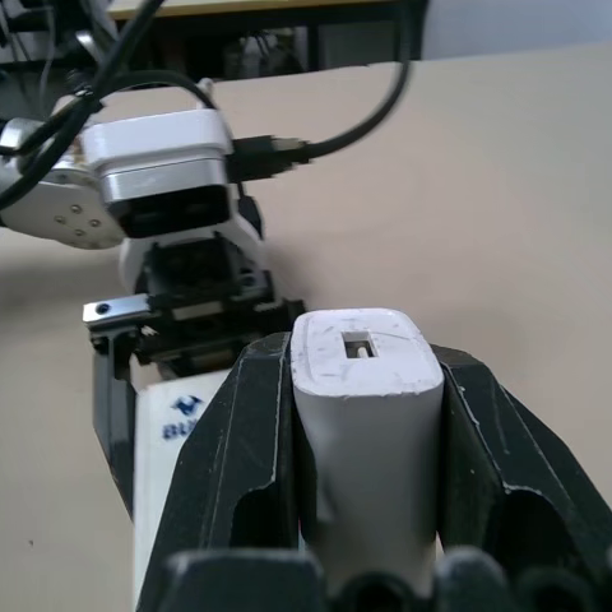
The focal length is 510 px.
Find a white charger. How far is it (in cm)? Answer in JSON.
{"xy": [364, 422], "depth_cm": 6.8}
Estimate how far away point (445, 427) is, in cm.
7.2
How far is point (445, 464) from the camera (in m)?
0.07
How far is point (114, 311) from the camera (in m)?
0.20
